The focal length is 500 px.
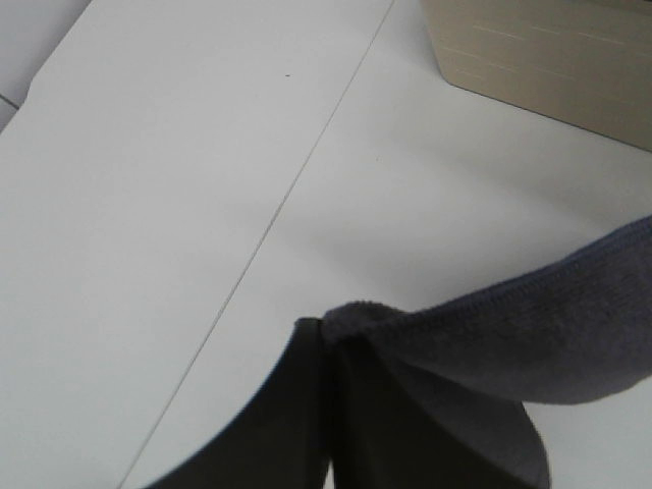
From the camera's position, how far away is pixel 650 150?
502mm

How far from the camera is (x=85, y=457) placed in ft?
1.825

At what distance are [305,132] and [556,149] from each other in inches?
11.61

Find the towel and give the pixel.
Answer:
(509,335)

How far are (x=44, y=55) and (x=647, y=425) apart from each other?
103.4cm

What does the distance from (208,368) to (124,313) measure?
144mm

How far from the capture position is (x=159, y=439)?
536 millimetres

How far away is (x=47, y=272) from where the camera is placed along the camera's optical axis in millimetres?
692

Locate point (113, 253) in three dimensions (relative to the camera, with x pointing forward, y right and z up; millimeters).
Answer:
(667, -278, -41)

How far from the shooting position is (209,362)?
0.556 m

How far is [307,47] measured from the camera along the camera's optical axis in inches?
27.96

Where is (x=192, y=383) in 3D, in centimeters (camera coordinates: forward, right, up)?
(55.2, -14.4, -17.6)

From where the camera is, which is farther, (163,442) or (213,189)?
(213,189)

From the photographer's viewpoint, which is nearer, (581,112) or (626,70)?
(626,70)

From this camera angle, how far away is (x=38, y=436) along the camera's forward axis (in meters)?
0.587

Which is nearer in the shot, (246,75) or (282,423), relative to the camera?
(282,423)

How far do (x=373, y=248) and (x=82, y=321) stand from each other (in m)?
0.381

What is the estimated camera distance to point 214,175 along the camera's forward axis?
26.27 inches
